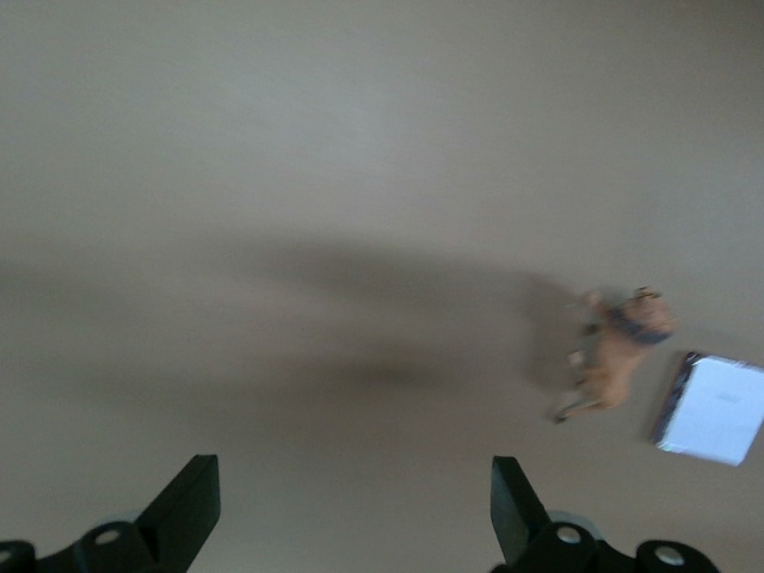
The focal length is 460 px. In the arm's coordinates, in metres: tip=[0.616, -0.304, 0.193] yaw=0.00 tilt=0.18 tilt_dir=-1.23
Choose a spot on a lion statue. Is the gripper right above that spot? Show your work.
Lion statue: at (620, 352)
Going straight down, the gripper lands at: (355, 306)
Gap right in the picture ~ 0.194 m
Gap up in the picture ~ -0.032 m
Picture right, in the arm's axes = (cos(yaw), sin(yaw)) = (cos(0.00), sin(0.00)) = (1.000, 0.000)
Picture up, in the arm's axes = (-sin(yaw), cos(yaw)) = (0.000, 1.000)
Move = gap right * picture right + gap up * picture up = 0.194 * (1.000, 0.000) + (-0.032) * (0.000, 1.000) = (0.194, -0.032) m
New position = tip + move = (0.616, -0.304) + (0.194, -0.032) = (0.810, -0.336) m
Distance to move = sqrt(0.194**2 + (-0.032)**2) = 0.197 m
Lined up (within 0.02 m)? 0.197 >= 0.02, so no
